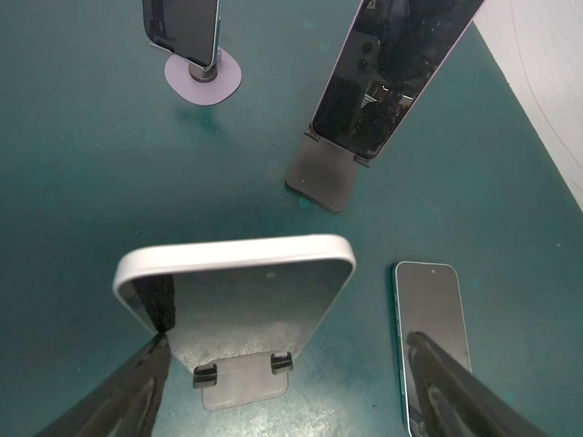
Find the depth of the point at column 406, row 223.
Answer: Roughly 28.4 centimetres.
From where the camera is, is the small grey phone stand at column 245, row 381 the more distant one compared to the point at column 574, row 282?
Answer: No.
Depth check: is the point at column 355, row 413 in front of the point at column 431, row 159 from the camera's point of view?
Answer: Yes.
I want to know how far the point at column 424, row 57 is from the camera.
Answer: Roughly 17.7 centimetres.
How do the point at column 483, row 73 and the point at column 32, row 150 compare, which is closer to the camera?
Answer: The point at column 32, row 150.
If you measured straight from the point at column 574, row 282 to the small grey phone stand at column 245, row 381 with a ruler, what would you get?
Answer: Roughly 39.6 centimetres.
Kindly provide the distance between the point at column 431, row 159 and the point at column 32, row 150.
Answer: Roughly 43.6 centimetres.
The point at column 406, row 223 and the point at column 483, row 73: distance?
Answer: Roughly 29.3 centimetres.
